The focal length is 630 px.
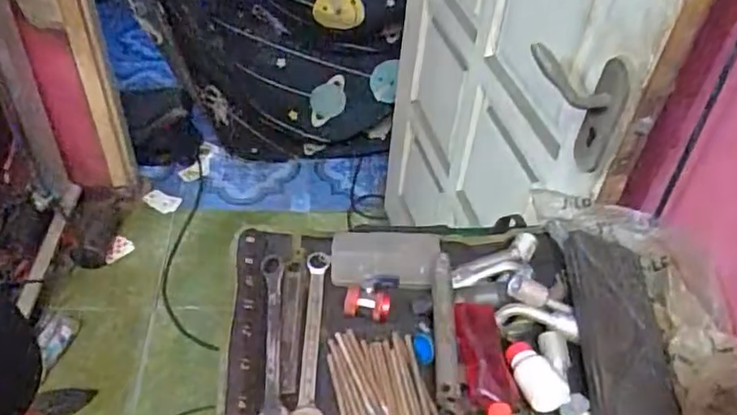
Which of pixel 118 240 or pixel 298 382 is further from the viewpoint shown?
pixel 118 240

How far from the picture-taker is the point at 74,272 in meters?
1.583

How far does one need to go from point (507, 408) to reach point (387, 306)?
16.3 cm

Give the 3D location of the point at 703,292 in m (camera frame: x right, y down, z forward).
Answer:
(0.352, 0.090, 0.686)

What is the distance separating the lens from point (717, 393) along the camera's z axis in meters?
0.591

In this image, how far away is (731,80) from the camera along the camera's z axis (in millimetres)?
663

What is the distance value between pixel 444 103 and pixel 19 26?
0.977 m

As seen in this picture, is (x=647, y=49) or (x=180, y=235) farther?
(x=180, y=235)

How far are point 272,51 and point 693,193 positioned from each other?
4.125ft

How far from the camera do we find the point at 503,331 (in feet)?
2.226

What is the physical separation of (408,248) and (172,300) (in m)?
1.019

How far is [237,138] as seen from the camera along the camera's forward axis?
1.898 meters

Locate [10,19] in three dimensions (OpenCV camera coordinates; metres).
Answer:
(-0.790, -0.416, 1.350)

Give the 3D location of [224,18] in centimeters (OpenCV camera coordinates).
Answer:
(-38.7, -50.7, 167.4)

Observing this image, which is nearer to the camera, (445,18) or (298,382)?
(298,382)

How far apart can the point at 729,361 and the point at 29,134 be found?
143.5cm

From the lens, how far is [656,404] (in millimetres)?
612

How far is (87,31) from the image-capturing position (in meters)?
1.479

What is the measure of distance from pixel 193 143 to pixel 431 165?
30.15 inches

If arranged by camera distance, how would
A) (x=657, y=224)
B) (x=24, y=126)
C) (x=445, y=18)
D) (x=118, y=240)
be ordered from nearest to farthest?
(x=657, y=224), (x=445, y=18), (x=24, y=126), (x=118, y=240)

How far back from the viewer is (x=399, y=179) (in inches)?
65.69

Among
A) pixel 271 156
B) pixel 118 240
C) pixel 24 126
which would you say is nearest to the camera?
pixel 24 126

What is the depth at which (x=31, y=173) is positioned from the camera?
4.558 ft
